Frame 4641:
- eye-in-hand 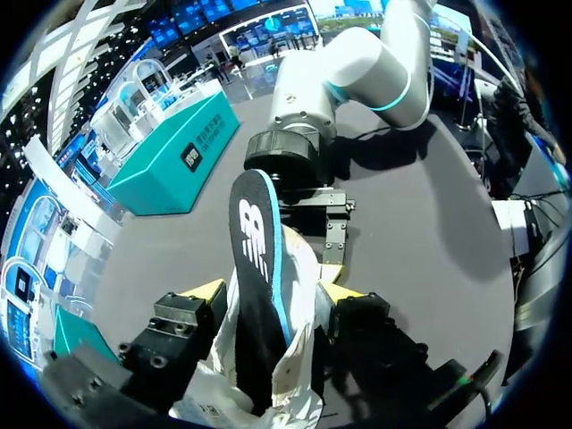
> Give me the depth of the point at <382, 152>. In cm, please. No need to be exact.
31
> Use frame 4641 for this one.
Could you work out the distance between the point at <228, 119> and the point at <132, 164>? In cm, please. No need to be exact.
35
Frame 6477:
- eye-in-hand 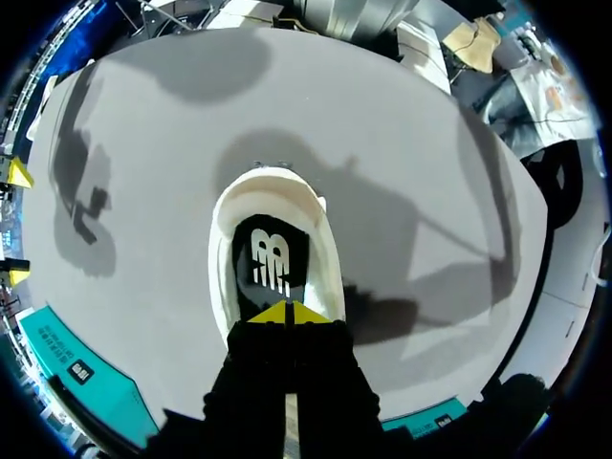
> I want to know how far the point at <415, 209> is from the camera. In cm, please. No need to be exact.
21
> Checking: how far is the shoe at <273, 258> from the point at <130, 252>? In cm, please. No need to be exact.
19
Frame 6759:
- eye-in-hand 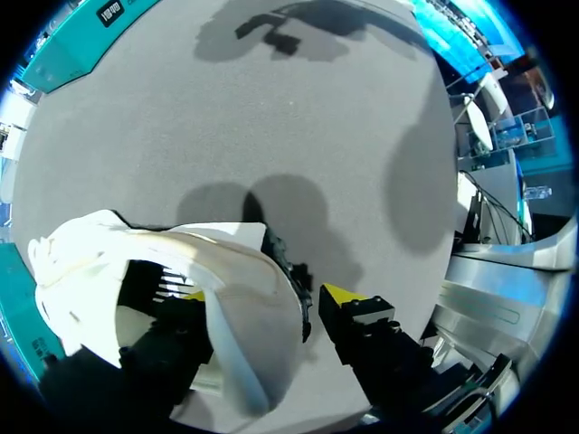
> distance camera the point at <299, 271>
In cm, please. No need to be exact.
16
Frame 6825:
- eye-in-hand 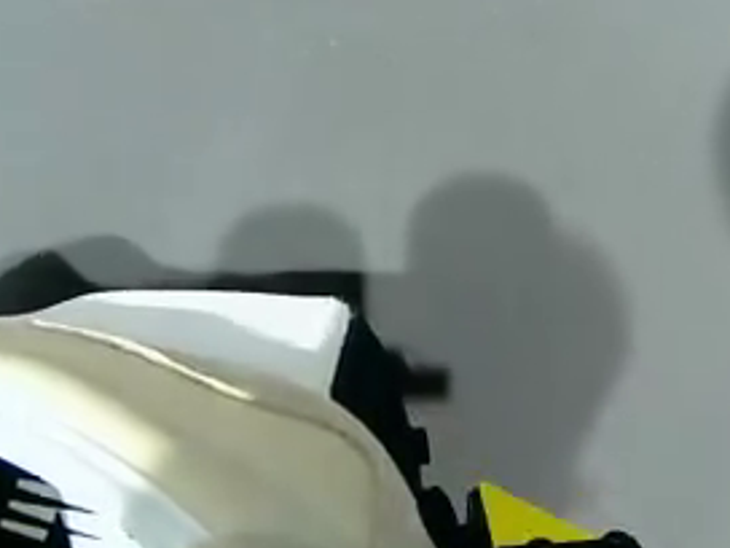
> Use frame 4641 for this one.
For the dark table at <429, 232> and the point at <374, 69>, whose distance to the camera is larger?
dark table at <429, 232>
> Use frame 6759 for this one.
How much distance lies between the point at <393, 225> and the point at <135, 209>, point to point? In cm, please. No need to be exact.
25
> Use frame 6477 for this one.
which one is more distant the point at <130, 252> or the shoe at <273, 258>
point at <130, 252>
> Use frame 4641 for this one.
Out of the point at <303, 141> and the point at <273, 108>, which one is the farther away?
point at <273, 108>
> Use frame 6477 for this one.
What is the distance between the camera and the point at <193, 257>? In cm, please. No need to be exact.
19
